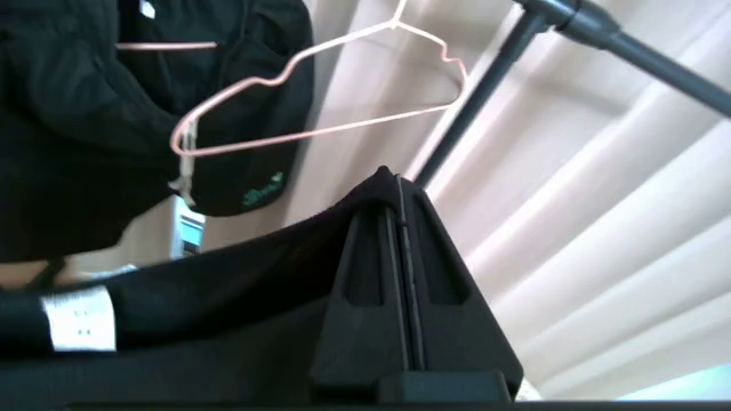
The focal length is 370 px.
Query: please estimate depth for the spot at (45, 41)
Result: ~32.1 cm
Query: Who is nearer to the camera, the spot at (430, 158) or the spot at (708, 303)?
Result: the spot at (430, 158)
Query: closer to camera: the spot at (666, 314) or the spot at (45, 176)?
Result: the spot at (45, 176)
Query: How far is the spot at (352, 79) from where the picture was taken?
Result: ~63.3 cm
